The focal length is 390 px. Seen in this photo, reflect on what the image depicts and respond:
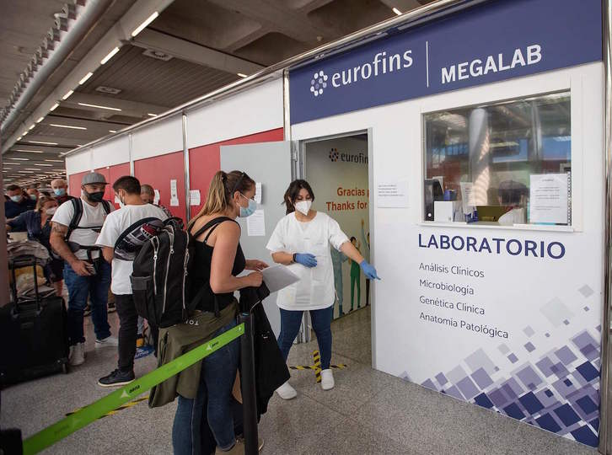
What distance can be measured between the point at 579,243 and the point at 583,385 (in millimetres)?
778

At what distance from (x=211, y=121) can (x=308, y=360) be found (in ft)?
10.3

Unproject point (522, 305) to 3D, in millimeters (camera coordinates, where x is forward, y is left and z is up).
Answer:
(2334, -1305, -471)

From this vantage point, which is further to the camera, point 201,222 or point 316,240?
point 316,240

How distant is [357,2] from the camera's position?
18.7 ft

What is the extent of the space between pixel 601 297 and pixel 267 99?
3215 mm

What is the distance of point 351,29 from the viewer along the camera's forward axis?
6152 mm

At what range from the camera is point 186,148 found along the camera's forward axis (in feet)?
17.6

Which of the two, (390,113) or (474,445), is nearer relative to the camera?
(474,445)

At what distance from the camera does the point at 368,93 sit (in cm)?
300

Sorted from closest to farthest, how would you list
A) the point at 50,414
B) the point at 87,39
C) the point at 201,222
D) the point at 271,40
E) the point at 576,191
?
1. the point at 201,222
2. the point at 576,191
3. the point at 50,414
4. the point at 87,39
5. the point at 271,40

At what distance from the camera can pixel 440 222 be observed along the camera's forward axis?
2.64m

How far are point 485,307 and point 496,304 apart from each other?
8 centimetres

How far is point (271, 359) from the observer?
6.19 feet

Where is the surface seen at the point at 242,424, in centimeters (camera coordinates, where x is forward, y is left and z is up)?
(212, 35, -108)

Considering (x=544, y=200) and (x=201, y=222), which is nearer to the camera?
(x=201, y=222)

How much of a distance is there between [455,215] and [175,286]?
191 cm

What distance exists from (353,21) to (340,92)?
11.9ft

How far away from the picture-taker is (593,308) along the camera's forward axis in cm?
208

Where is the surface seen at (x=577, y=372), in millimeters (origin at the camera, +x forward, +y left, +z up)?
(2139, -1503, -804)

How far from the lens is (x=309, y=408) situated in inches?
102

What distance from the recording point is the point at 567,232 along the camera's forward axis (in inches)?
83.9

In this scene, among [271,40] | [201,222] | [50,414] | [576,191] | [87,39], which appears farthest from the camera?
[271,40]
